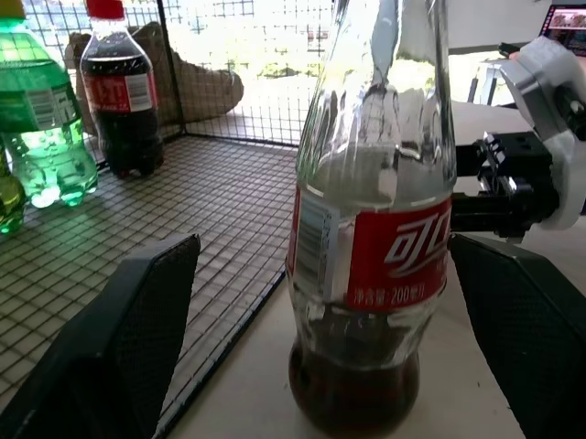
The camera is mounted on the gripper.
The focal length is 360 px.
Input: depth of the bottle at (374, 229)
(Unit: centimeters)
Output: 10.3
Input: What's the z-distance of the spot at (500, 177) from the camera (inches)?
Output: 8.2
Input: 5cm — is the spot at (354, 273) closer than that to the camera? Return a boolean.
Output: False
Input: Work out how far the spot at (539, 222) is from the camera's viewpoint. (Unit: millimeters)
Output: 210
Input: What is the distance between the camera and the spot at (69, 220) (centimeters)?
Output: 29.0
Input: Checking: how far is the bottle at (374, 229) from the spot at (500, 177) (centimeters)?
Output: 14.5
